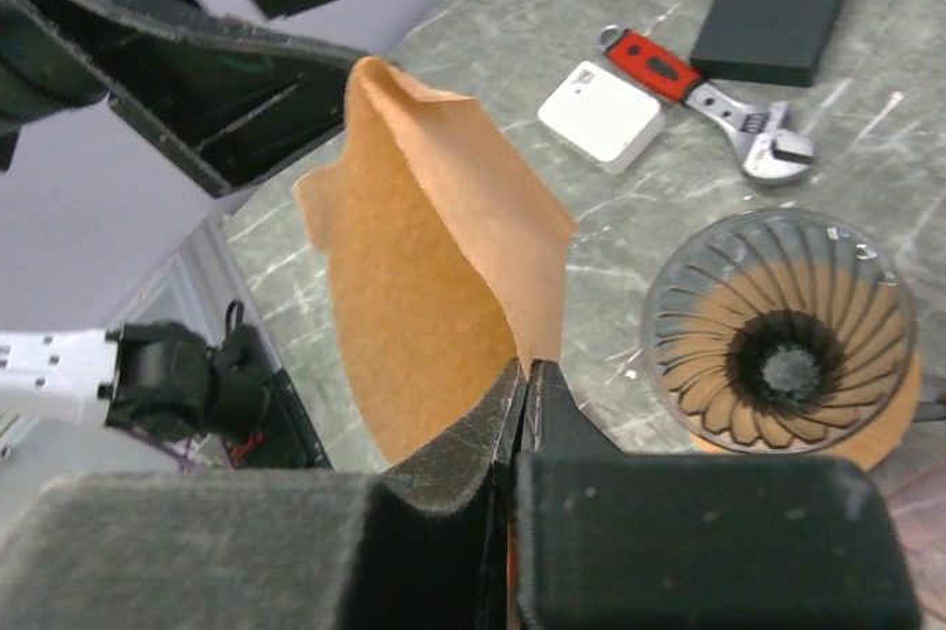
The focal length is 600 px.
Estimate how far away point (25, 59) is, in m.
0.213
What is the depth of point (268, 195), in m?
0.723
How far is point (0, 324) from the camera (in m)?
0.688
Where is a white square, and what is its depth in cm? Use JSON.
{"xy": [603, 113], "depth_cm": 52.2}
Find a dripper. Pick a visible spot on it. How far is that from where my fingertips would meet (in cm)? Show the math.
Where the fingertips would meet: pixel (533, 371), depth ≈ 14.9 cm
Dripper: pixel (782, 334), depth ≈ 31.1 cm
Forward = object depth - fingertip depth = 31.1 - 14.9 = 16.2 cm
Right of the fingertips ≈ 12.3 cm
Down from the fingertips ≈ 0.1 cm
Distance = √(forward² + right² + down²) = √(16.2² + 12.3² + 0.1²) = 20.3 cm
